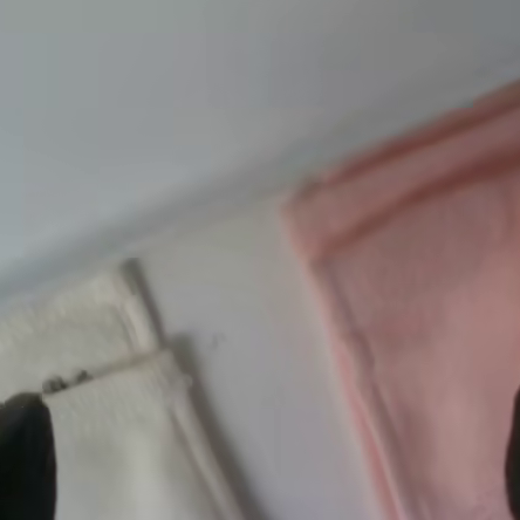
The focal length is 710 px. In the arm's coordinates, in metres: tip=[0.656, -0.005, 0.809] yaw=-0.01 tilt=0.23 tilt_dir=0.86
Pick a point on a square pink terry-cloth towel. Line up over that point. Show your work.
Square pink terry-cloth towel: at (416, 238)
Spot straight below the gripper: (230, 308)
Gap right in the image: about 0.047 m
Gap up in the image: about 0.017 m
Image right, in the arm's axes = (cos(yaw), sin(yaw)) = (cos(-0.01), sin(-0.01)) = (1.000, -0.010)
Image up, in the arm's axes = (-sin(yaw), cos(yaw)) = (0.010, 1.000)
Move = gap right * image right + gap up * image up = 0.047 * (1.000, -0.010) + 0.017 * (0.010, 1.000) = (0.047, 0.017) m
New position = tip + move = (0.656, -0.005) + (0.047, 0.017) = (0.703, 0.012) m
Length of the move = sqrt(0.047^2 + 0.017^2) = 0.050 m
Lined up to begin with (within 0.02 m)? 0.050 >= 0.02, so no
